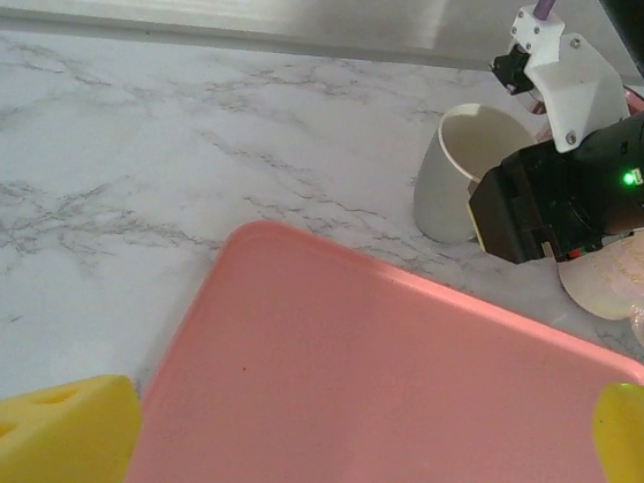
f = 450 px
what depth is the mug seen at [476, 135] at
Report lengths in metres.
About 0.359 m.
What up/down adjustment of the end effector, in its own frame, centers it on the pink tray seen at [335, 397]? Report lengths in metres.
Down by 0.165 m.
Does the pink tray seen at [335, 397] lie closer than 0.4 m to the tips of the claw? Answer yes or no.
Yes.
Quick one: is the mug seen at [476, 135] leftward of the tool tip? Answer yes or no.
No.
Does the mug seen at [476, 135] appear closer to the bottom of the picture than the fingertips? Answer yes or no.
No.
